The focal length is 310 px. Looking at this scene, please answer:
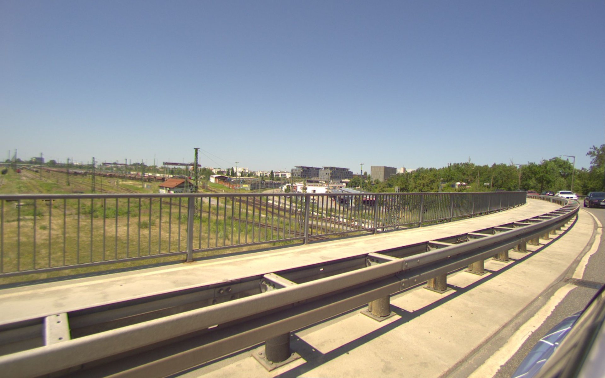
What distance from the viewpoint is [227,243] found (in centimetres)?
4305

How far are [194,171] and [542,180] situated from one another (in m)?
78.2

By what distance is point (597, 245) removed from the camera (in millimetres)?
8077

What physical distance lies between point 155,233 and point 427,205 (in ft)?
153

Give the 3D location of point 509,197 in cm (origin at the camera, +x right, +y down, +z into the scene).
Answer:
(1158, 67, 1719)

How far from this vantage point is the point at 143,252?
121 feet

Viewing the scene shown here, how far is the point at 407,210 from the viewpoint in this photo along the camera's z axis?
8.67m

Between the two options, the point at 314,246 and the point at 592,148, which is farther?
the point at 592,148

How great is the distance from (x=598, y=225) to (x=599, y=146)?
2364 inches

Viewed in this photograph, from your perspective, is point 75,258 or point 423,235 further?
point 75,258

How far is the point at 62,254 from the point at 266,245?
22885 millimetres

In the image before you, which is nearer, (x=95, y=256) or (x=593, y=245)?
(x=593, y=245)

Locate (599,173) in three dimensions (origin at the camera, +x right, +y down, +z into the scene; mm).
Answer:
(53350, -2043, 55517)

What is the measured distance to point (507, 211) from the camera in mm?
15277

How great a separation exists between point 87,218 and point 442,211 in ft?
215

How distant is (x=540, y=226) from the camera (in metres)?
6.37

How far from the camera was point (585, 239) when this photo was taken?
8766 millimetres

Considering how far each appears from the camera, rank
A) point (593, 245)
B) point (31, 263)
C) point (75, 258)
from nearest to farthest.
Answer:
1. point (593, 245)
2. point (31, 263)
3. point (75, 258)

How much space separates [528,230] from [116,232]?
5260cm

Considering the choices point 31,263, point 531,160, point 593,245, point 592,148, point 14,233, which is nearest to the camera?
point 593,245

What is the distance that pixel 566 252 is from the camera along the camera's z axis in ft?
22.7

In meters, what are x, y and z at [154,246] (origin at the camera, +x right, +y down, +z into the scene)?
(-18.41, 7.49, 39.91)

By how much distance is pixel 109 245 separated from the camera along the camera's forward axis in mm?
39670
